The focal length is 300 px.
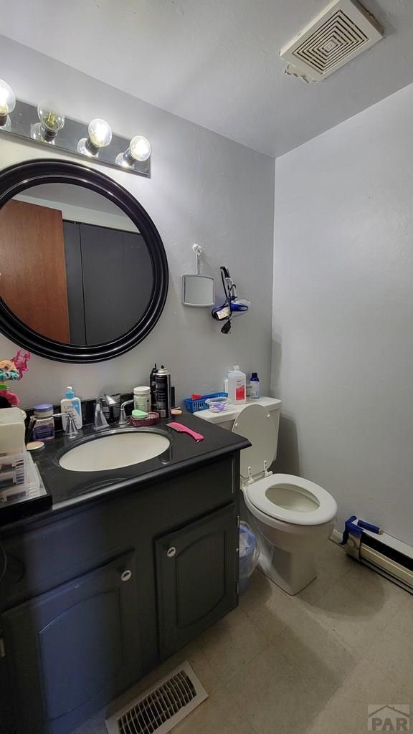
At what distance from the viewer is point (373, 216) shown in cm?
145

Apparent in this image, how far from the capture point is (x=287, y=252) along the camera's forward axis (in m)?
1.85

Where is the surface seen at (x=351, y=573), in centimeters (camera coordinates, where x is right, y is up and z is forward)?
(73, -104, 152)

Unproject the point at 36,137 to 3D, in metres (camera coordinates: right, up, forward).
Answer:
(-0.61, 0.82, 1.09)

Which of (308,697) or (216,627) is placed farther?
(216,627)

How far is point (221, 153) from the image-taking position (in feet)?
5.29

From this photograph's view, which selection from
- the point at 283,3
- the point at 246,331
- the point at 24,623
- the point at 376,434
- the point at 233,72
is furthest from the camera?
the point at 246,331

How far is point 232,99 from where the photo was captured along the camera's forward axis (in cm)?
135

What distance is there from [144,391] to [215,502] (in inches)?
21.5

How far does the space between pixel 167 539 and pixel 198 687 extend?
0.57 metres

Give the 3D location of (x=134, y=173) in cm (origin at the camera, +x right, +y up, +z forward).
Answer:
(-31, 84, 133)

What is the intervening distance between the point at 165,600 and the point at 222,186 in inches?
73.0

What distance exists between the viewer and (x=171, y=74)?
3.98ft

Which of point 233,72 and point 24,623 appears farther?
point 233,72

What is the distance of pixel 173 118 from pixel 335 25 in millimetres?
723

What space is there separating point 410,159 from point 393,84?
31cm

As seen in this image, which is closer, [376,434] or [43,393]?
[43,393]

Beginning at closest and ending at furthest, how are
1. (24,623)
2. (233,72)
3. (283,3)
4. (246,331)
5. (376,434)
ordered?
(24,623) < (283,3) < (233,72) < (376,434) < (246,331)

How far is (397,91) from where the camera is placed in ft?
4.33

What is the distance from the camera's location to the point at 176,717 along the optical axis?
953mm

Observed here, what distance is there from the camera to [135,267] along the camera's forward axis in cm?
136

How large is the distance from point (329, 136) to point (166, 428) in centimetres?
170

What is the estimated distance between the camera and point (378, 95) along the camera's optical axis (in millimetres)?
1347
